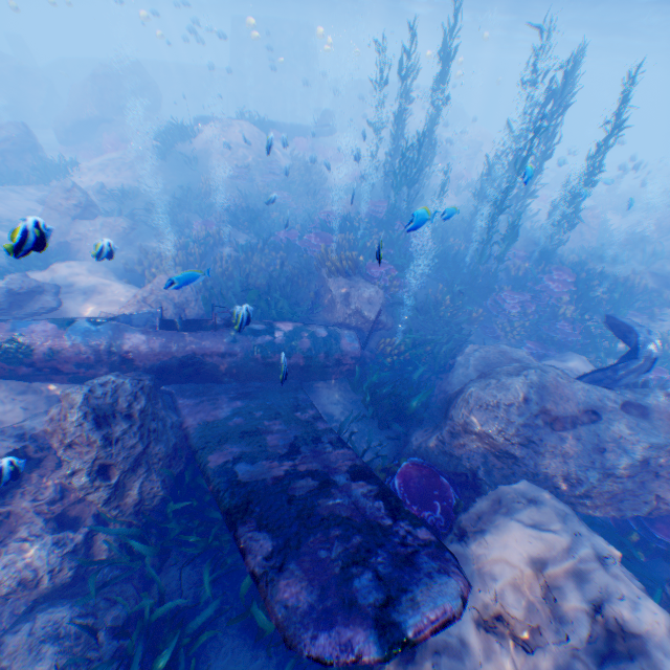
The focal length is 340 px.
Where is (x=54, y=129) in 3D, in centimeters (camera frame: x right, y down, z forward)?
(-1927, -1415, 2305)

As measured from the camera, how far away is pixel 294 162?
21.1 meters

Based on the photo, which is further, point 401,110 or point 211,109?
point 211,109

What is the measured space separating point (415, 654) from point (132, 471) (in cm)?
463

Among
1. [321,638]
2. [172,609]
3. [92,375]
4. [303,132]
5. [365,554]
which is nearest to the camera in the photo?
[321,638]

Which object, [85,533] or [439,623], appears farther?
[85,533]

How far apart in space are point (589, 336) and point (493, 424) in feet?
23.5

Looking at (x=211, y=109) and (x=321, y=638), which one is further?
(x=211, y=109)

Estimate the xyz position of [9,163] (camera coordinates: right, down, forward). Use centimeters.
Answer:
(-1724, -908, 1777)

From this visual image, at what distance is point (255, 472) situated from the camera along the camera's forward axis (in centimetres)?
496

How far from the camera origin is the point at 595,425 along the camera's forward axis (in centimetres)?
629

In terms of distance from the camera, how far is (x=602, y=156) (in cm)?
1163

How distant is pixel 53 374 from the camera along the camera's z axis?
650 centimetres

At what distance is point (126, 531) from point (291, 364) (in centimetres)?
429

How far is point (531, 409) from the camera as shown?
6.30m

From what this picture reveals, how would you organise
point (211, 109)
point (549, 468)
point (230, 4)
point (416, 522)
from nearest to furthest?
point (416, 522), point (549, 468), point (211, 109), point (230, 4)

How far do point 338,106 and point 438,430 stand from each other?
140ft

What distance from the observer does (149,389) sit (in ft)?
18.5

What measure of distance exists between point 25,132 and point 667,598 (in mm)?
29433

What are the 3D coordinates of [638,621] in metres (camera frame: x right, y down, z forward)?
(3.27, 3.09, 3.62)

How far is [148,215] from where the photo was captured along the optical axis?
53.0 feet

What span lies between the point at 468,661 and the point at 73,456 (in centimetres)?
557

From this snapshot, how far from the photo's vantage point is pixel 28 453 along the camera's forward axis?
5406 mm
